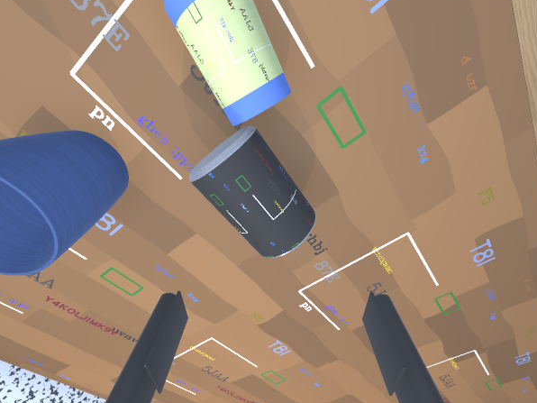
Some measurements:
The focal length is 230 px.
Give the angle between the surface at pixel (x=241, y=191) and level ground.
Around 6°
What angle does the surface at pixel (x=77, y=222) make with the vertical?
Around 1°
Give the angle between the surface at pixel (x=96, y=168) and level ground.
Around 86°
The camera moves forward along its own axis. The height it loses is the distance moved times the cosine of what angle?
Around 28°
